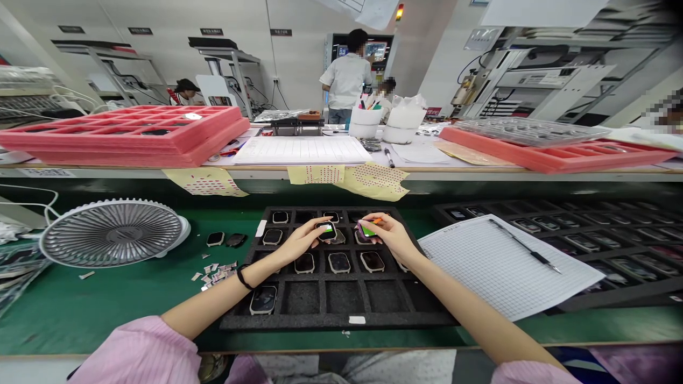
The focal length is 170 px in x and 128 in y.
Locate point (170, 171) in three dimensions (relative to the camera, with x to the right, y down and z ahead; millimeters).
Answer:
(-368, -58, 323)

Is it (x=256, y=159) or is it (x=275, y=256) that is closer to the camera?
(x=275, y=256)

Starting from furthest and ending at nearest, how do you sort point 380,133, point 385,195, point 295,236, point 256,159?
point 380,133 → point 385,195 → point 256,159 → point 295,236

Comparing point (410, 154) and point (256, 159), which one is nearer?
point (256, 159)

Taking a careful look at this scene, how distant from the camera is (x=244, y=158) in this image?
0.355m

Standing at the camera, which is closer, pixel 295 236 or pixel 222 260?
pixel 295 236

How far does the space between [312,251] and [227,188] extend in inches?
10.99

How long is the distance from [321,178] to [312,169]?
37 millimetres

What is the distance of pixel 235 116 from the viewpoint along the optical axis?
482mm

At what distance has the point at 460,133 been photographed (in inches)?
22.24

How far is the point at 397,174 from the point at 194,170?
0.442 meters

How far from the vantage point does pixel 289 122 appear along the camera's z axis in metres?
0.503

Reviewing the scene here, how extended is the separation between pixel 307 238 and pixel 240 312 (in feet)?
0.570

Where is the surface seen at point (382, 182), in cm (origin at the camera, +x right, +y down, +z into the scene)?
(9.3, -3.1, 42.2)

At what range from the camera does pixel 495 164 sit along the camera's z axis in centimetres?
43.7

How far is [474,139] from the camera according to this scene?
0.531 metres

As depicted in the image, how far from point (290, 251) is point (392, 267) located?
0.689 ft

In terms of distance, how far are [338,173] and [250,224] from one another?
0.334 metres

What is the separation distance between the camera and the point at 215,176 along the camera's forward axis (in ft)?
1.143

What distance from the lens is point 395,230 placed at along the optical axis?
12.86 inches

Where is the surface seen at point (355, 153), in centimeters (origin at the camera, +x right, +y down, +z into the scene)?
(3.2, -12.3, 42.1)

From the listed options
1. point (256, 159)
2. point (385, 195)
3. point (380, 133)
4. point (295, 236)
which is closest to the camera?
point (295, 236)

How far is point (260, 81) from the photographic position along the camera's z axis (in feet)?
7.893
